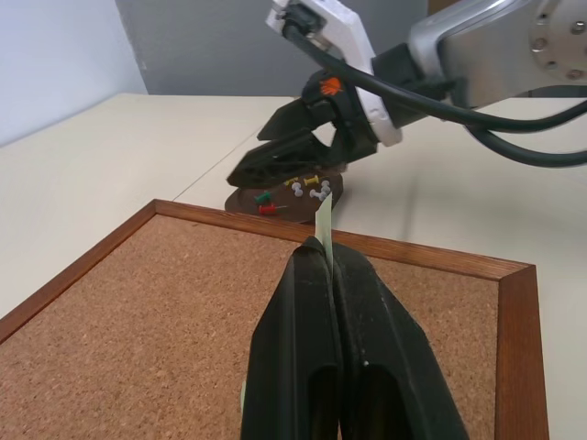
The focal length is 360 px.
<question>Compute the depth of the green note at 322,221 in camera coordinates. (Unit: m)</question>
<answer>about 0.112 m</answer>
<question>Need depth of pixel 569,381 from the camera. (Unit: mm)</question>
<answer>about 160 mm</answer>
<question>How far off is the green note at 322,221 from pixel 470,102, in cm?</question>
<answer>about 13.6 cm</answer>
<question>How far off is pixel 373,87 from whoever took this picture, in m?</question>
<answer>about 0.172 m</answer>
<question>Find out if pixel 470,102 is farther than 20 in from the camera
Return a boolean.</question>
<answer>false</answer>
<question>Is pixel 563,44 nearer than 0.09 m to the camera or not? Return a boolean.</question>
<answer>false</answer>
